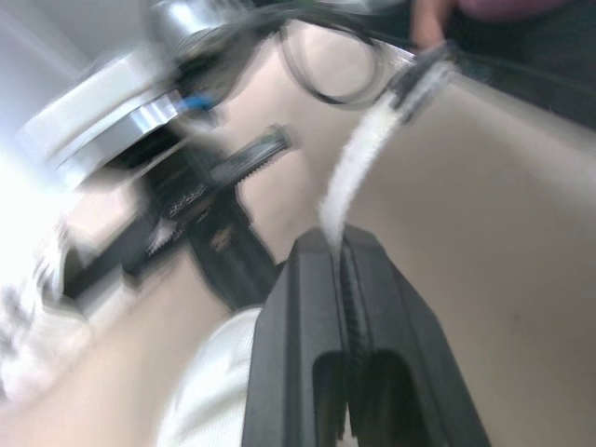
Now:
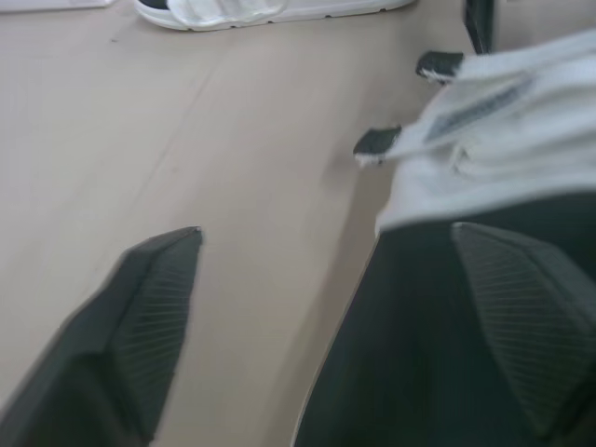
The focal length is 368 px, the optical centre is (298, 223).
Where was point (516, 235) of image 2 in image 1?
on the gripper
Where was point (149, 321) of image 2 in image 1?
on the gripper
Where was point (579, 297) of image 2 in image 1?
on the gripper
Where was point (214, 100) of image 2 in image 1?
out of view
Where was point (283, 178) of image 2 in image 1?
out of view
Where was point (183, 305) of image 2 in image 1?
on the gripper
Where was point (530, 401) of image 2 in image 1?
on the gripper
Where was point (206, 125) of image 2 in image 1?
out of view
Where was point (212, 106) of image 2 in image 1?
out of view
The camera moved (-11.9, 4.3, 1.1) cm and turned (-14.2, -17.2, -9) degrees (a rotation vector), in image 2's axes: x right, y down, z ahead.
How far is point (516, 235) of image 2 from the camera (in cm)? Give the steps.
In image 1: it moves with the camera, so can't triangulate
Depth by eye ≈ 8.1 cm
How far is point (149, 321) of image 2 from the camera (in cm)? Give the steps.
In image 1: it moves with the camera, so can't triangulate
Depth by eye ≈ 6.6 cm
